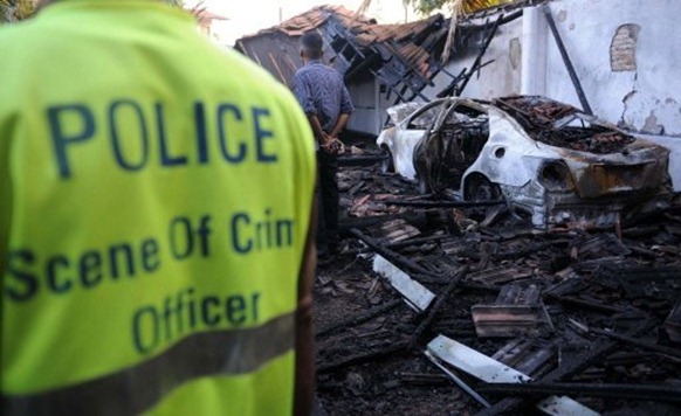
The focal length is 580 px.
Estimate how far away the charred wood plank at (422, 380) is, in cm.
374.8
